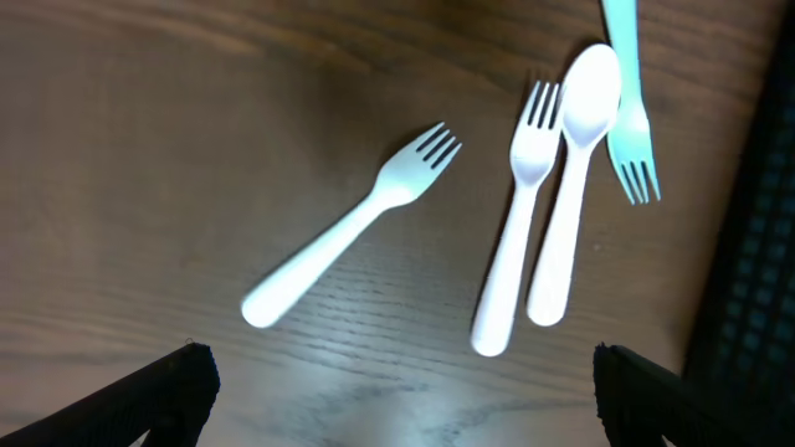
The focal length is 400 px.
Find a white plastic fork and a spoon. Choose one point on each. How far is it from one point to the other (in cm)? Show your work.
White plastic fork: at (410, 173), depth: about 22.3 cm
Spoon: at (591, 82), depth: about 22.1 cm
Offset across the image: about 11.2 cm
Depth offset = 22.3 - 22.1 = 0.2 cm
Distance = sqrt(offset across the image^2 + depth offset^2) = sqrt(11.2^2 + 0.2^2) = 11.2 cm
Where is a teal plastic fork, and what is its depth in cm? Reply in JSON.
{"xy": [630, 134], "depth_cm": 23.0}
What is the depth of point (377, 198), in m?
0.230
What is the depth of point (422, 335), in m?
0.244
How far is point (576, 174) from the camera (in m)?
0.231
